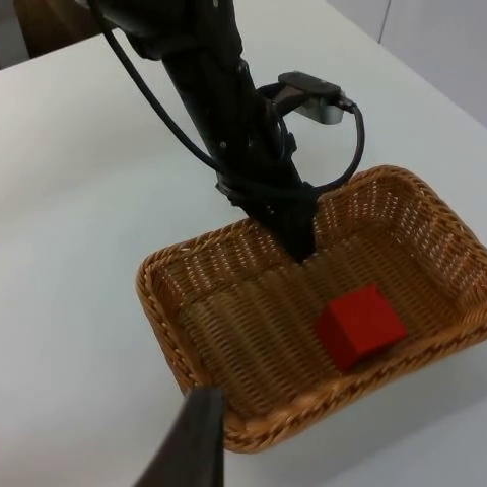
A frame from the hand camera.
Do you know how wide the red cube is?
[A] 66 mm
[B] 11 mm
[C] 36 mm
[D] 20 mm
[A] 66 mm
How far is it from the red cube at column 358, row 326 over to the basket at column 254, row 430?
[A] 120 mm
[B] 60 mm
[A] 120 mm
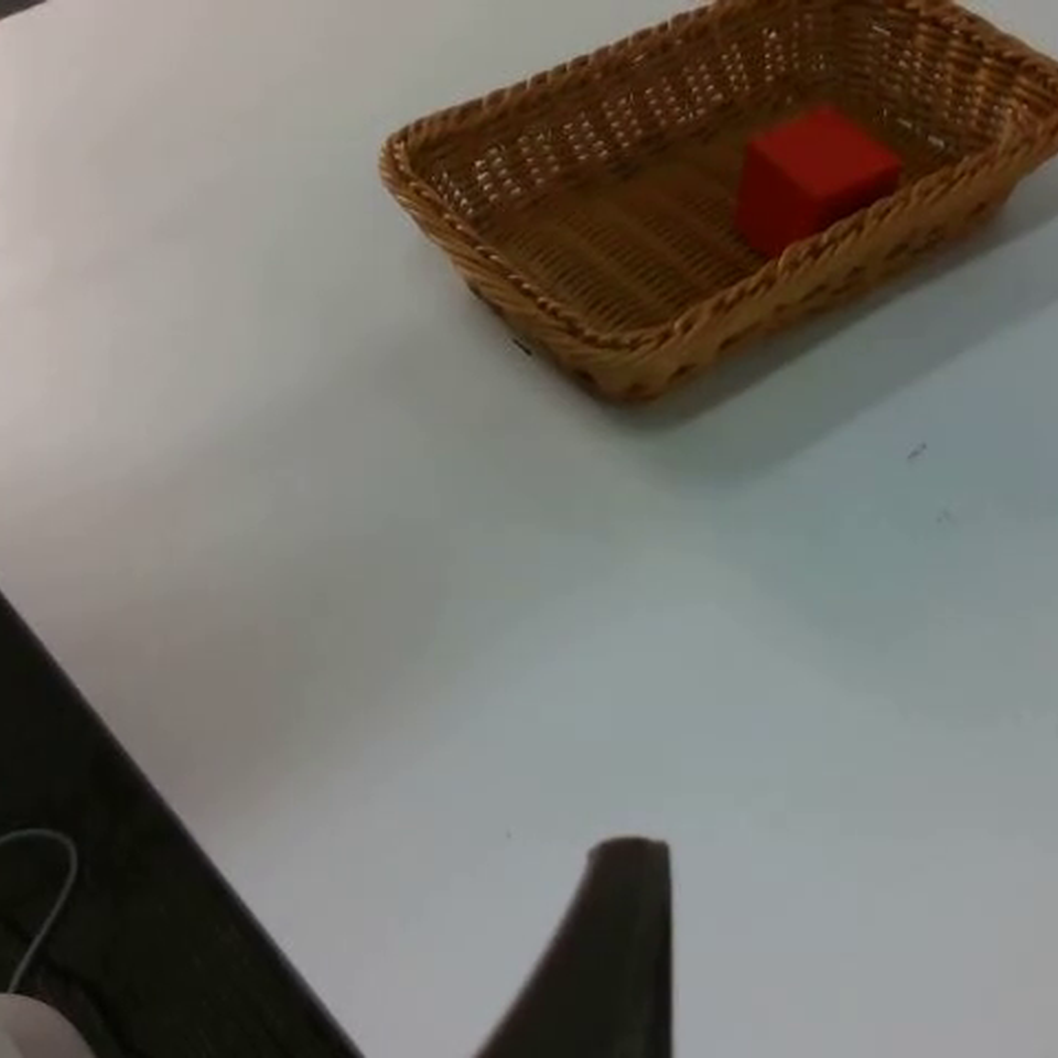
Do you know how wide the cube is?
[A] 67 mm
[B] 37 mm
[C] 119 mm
[A] 67 mm
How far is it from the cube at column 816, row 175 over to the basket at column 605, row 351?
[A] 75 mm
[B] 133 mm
[B] 133 mm
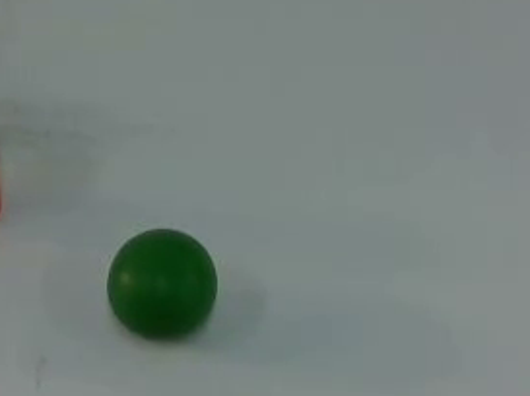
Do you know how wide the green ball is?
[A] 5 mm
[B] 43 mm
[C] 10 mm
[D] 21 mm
[B] 43 mm
